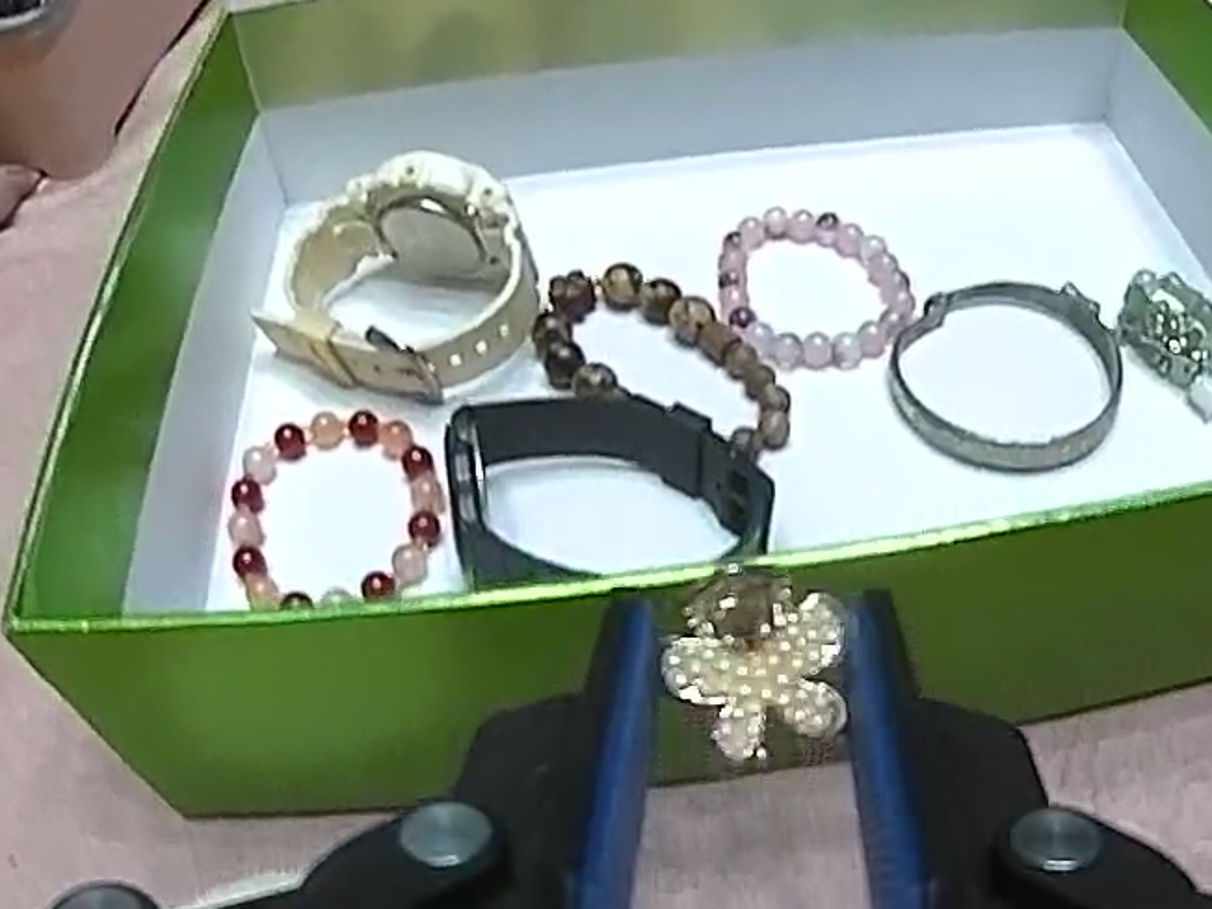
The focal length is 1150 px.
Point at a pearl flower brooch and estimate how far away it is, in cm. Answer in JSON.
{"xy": [755, 681], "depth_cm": 11.6}
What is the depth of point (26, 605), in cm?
15.7
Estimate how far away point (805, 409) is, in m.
0.282
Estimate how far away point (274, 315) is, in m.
0.281
